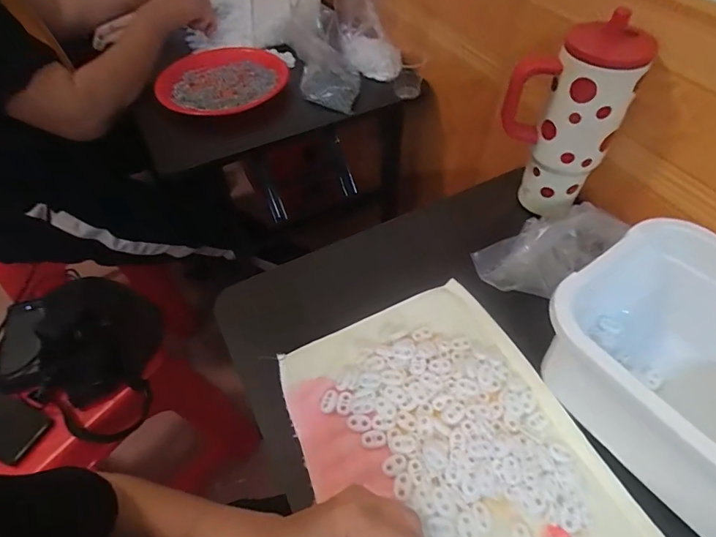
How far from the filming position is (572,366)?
370 millimetres

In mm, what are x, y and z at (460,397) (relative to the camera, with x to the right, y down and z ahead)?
(98, 124, 411)

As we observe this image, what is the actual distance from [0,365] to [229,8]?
2.969 ft

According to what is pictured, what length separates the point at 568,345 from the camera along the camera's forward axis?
0.363 metres

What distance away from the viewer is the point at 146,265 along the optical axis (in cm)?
103.4

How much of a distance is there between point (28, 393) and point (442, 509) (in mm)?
728

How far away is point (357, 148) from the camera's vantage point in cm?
90.6

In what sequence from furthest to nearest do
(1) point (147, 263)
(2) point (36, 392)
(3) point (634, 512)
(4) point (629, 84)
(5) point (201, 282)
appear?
(5) point (201, 282) > (1) point (147, 263) > (2) point (36, 392) > (4) point (629, 84) > (3) point (634, 512)

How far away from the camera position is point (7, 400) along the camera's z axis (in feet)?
2.422

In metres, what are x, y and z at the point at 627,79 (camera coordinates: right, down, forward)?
(0.264, -0.185, 0.418)

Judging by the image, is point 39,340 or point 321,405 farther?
point 39,340

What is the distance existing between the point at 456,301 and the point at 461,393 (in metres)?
0.115

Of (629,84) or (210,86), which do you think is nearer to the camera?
(629,84)

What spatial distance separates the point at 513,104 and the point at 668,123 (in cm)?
16.5

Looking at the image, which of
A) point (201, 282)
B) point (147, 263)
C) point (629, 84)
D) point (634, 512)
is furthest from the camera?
point (201, 282)

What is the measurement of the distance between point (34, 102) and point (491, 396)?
0.875m

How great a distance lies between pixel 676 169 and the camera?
1.584 ft

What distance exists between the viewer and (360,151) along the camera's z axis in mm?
917

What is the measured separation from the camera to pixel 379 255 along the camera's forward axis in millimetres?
584

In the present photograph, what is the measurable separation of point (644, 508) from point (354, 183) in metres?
0.790

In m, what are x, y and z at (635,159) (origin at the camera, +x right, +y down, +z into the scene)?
(0.354, -0.139, 0.544)

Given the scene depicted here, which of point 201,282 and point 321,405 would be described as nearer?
point 321,405

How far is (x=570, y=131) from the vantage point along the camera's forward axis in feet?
1.546
